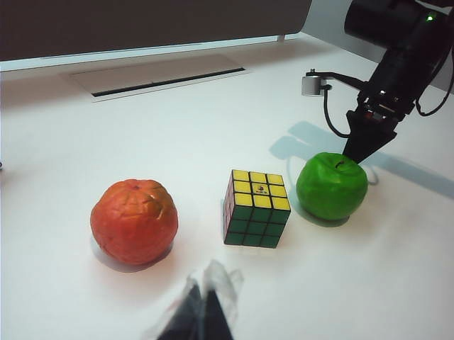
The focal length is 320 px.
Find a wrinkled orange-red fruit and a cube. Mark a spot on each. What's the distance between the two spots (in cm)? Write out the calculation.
Wrinkled orange-red fruit: pixel (135, 219), depth ≈ 26.0 cm
Cube: pixel (256, 212), depth ≈ 31.2 cm
Difference across the image ≈ 10.2 cm
Depth difference = 31.2 - 26.0 = 5.2 cm
Straight-line distance = √(difference across the image² + depth difference²) = √(10.2² + 5.2²) = 11.4 cm
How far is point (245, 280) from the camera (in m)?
0.309
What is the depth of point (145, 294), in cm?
27.9
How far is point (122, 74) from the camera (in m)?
0.609
